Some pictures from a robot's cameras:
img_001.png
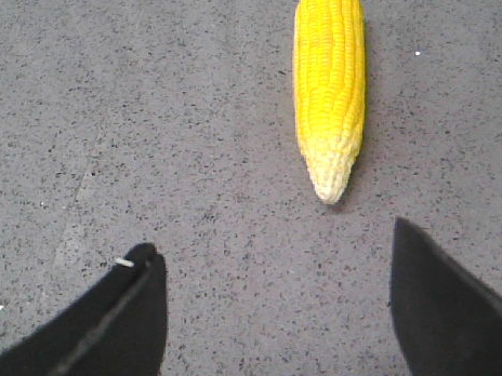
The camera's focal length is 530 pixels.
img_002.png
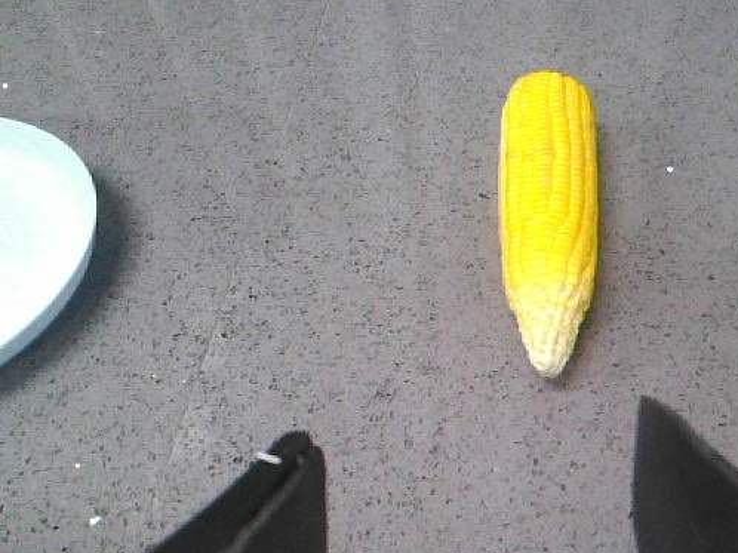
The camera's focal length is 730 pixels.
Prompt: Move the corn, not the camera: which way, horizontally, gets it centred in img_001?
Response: left

